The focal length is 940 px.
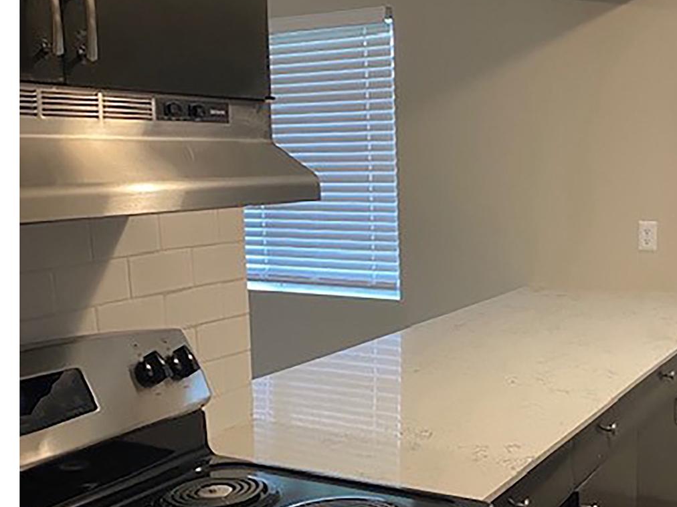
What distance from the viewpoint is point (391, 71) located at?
4120 millimetres

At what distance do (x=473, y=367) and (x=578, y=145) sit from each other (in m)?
1.55

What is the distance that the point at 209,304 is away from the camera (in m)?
1.93

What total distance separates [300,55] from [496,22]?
106 cm

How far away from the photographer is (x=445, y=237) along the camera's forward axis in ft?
13.3

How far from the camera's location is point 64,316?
1621mm

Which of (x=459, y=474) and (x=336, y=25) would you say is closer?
(x=459, y=474)

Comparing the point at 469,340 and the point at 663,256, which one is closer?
the point at 469,340

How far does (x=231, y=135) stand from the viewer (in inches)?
56.7

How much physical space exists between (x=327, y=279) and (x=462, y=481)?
2.93 metres

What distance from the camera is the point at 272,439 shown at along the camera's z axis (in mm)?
1876

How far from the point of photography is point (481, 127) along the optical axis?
386 cm

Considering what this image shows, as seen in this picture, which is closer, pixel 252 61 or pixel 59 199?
pixel 59 199

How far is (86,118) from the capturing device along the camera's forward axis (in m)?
1.21

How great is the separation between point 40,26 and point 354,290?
3.28 m

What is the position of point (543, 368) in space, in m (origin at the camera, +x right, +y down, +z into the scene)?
(0.52, 0.29, 2.32)

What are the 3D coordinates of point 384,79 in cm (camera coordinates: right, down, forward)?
(21, -77, 416)

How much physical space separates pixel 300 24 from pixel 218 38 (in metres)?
3.06

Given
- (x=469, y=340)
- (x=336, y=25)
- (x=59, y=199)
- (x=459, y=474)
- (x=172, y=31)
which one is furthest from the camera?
(x=336, y=25)

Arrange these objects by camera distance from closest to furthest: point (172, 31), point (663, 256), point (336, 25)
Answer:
point (172, 31) < point (663, 256) < point (336, 25)

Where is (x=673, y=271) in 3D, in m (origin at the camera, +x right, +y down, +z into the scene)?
(1.28, 0.07, 3.46)

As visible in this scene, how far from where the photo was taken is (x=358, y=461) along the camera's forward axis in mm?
1710

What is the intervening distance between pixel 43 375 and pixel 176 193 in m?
0.43
